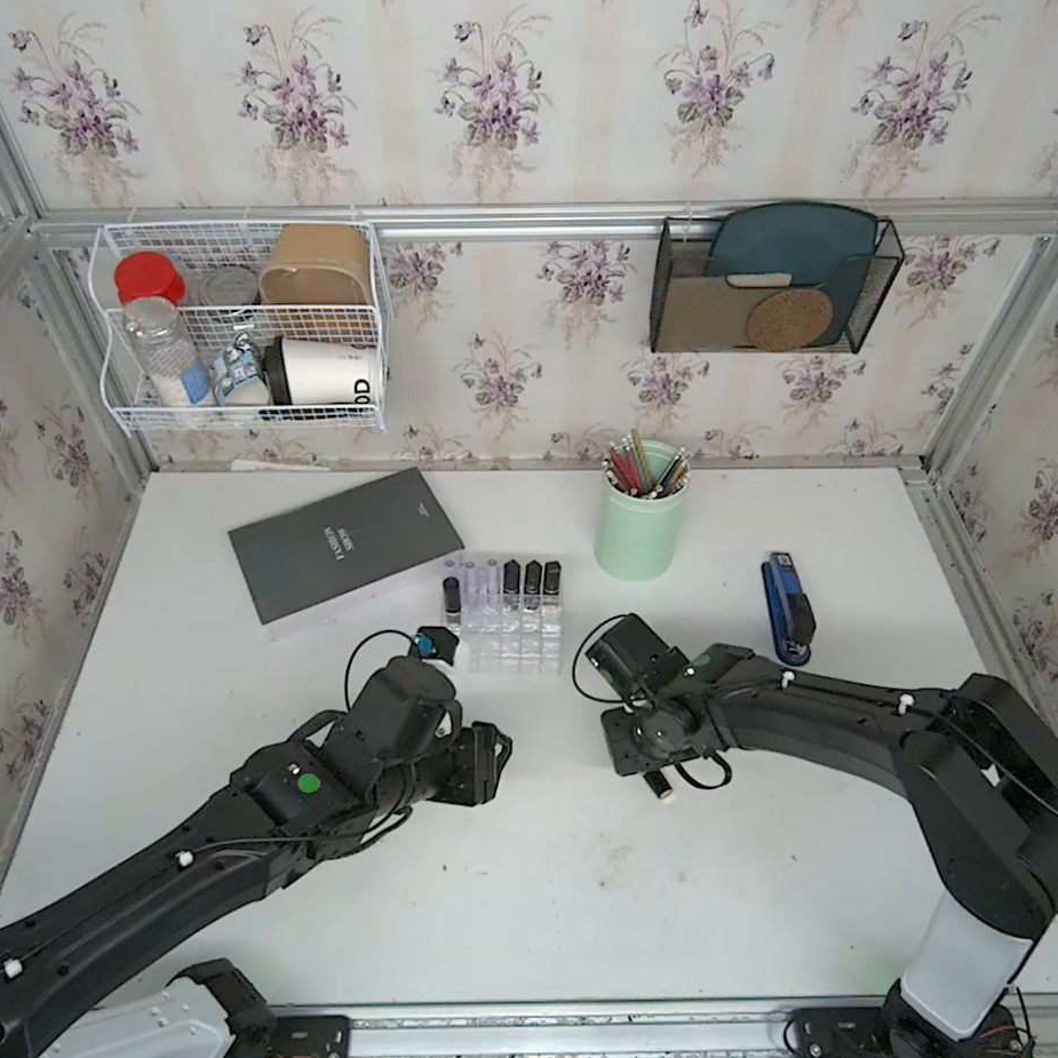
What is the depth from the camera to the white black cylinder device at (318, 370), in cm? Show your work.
True size ≈ 12.6 cm
Edges: (261, 370), (376, 370)
Size in pixels = 376 − 261 = 115 px
Focal length ≈ 840 px
Depth = focal length × true size / size in pixels = 840 × 12.6 / 115 = 92.0 cm
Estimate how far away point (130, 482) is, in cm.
123.5
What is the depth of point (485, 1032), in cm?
77.6
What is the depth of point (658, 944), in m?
0.82
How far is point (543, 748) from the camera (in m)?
0.94
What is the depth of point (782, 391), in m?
1.19
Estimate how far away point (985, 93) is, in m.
0.89
